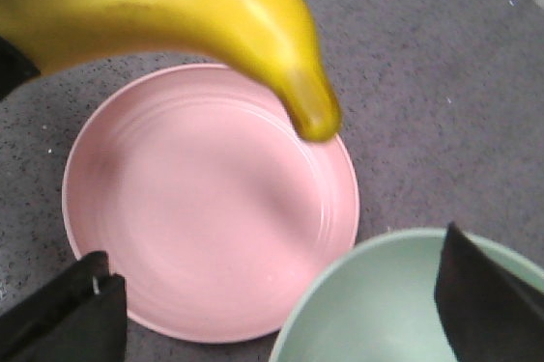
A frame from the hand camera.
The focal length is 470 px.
Query: I need to know whether the banana located at (81, 1) is less than 2 inches from the hand's fingertips.
Result: No
Query: I need to know whether the plate located at (218, 213) is less than 6 inches from the hand's fingertips.
Result: No
